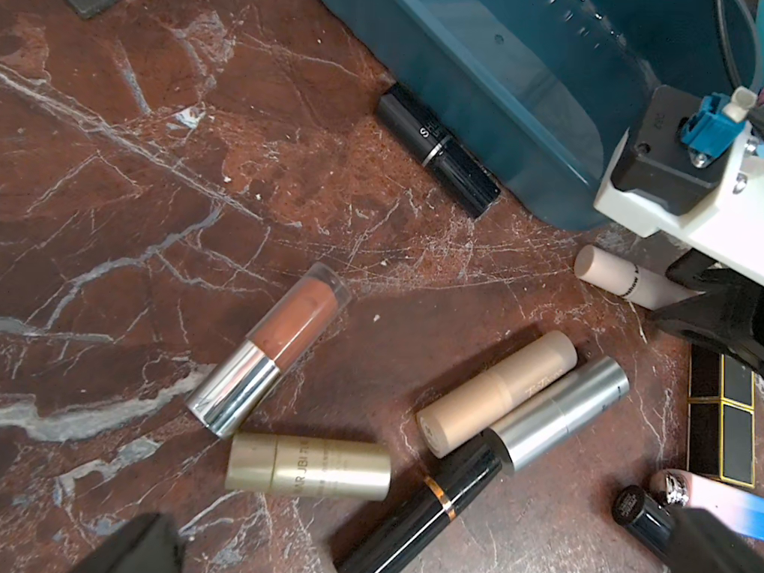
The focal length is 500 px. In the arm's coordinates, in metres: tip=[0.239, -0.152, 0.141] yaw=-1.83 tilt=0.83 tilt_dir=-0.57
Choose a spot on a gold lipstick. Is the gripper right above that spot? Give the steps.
Gold lipstick: at (308, 465)
Going straight down, the gripper lands at: (326, 478)
Gap right in the picture ≈ -0.006 m
Gap up in the picture ≈ 0.005 m
Picture right, in the arm's axes = (cos(yaw), sin(yaw)) = (cos(-1.83), sin(-1.83)) = (-0.256, -0.967)
Picture up, in the arm's axes = (-sin(yaw), cos(yaw)) = (0.967, -0.256)
Move = gap right × picture right + gap up × picture up = -0.006 × (-0.256, -0.967) + 0.005 × (0.967, -0.256) = (0.006, 0.005) m
New position = tip + move = (0.239, -0.152) + (0.006, 0.005) = (0.245, -0.147) m
Length of the move = √(0.006² + 0.005²) = 0.008 m
Lined up (within 0.02 m)? 0.008 < 0.02, so yes
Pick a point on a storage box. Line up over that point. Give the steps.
Storage box: at (480, 0)
Going straight down, the gripper lands at: (326, 478)
Gap right in the picture ≈ 0.081 m
Gap up in the picture ≈ 0.247 m
Picture right, in the arm's axes = (cos(yaw), sin(yaw)) = (cos(-1.83), sin(-1.83)) = (-0.256, -0.967)
Picture up, in the arm's axes = (-sin(yaw), cos(yaw)) = (0.967, -0.256)
Move = gap right × picture right + gap up × picture up = 0.081 × (-0.256, -0.967) + 0.247 × (0.967, -0.256) = (0.218, -0.142) m
New position = tip + move = (0.239, -0.152) + (0.218, -0.142) = (0.457, -0.294) m
Length of the move = √(0.218² + (-0.142)²) = 0.260 m
Lined up to begin with (within 0.02 m)? 0.260 ≥ 0.02, so no
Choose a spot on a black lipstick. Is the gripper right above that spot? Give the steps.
Black lipstick: at (439, 150)
Going straight down, the gripper lands at: (326, 478)
Gap right in the picture ≈ 0.049 m
Gap up in the picture ≈ 0.141 m
Picture right, in the arm's axes = (cos(yaw), sin(yaw)) = (cos(-1.83), sin(-1.83)) = (-0.256, -0.967)
Picture up, in the arm's axes = (-sin(yaw), cos(yaw)) = (0.967, -0.256)
Move = gap right × picture right + gap up × picture up = 0.049 × (-0.256, -0.967) + 0.141 × (0.967, -0.256) = (0.124, -0.083) m
New position = tip + move = (0.239, -0.152) + (0.124, -0.083) = (0.363, -0.235) m
Length of the move = √(0.124² + (-0.083)²) = 0.149 m
Lined up (within 0.02 m)? 0.149 ≥ 0.02, so no
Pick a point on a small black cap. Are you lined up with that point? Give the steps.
Small black cap: at (633, 504)
Going straight down, the gripper lands at: (326, 478)
Gap right in the picture ≈ 0.151 m
Gap up in the picture ≈ -0.016 m
Picture right, in the arm's axes = (cos(yaw), sin(yaw)) = (cos(-1.83), sin(-1.83)) = (-0.256, -0.967)
Picture up, in the arm's axes = (-sin(yaw), cos(yaw)) = (0.967, -0.256)
Move = gap right × picture right + gap up × picture up = 0.151 × (-0.256, -0.967) + (-0.016) × (0.967, -0.256) = (-0.054, -0.142) m
New position = tip + move = (0.239, -0.152) + (-0.054, -0.142) = (0.185, -0.294) m
Length of the move = √((-0.054)² + (-0.142)²) = 0.152 m
Lined up (within 0.02 m)? 0.152 ≥ 0.02, so no
